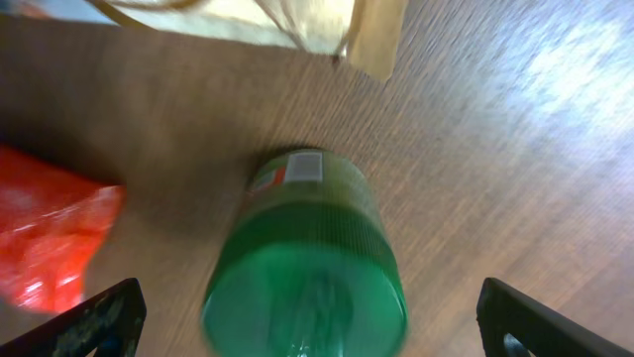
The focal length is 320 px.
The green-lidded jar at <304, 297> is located 0.3 cm from the end effector's fingertips.
